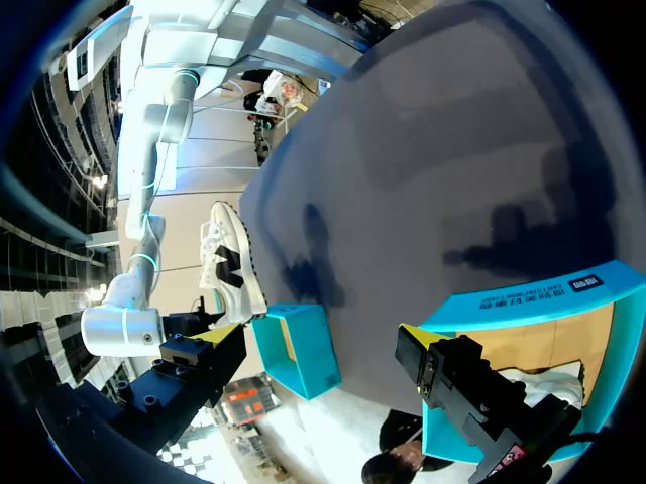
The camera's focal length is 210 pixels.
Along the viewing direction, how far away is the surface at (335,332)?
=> 62.8 cm
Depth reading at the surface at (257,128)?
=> 263.8 cm
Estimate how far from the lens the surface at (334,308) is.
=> 62.3 cm
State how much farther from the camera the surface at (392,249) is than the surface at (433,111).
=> 13.2 cm
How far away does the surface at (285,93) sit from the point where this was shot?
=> 189.5 cm
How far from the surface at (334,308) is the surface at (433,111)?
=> 57.5 cm
